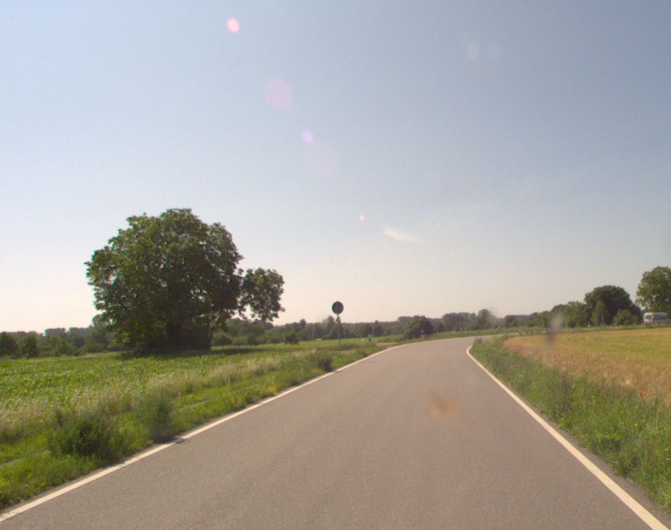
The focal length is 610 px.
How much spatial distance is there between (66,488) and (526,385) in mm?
10039

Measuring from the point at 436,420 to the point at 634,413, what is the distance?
3322 mm

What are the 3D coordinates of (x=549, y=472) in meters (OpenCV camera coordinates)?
(2.21, 2.11, 5.86)

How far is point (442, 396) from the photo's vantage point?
13.1m

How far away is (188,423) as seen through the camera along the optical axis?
32.8 ft

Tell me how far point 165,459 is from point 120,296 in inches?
2227

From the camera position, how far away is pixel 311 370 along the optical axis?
64.5ft

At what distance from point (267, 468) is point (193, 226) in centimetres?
5911

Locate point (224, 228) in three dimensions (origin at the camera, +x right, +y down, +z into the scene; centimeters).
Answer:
(-1132, -362, 6856)

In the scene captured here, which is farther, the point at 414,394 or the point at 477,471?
the point at 414,394

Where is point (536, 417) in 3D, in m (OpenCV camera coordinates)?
(3.42, 2.55, 9.73)

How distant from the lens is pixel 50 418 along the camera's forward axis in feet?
47.7

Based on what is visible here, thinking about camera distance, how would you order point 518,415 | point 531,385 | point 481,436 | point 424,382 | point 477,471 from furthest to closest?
point 424,382
point 531,385
point 518,415
point 481,436
point 477,471

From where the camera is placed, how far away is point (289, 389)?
15.9m

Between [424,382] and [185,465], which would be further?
[424,382]

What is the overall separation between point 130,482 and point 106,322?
5950 centimetres

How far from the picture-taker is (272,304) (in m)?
66.1

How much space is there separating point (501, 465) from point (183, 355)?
5162 centimetres

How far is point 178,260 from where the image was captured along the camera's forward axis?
58963mm

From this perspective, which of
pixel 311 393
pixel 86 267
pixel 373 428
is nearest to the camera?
pixel 373 428

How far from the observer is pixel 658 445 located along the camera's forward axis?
227 inches

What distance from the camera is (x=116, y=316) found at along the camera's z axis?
63.5 metres

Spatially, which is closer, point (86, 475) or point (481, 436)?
point (86, 475)
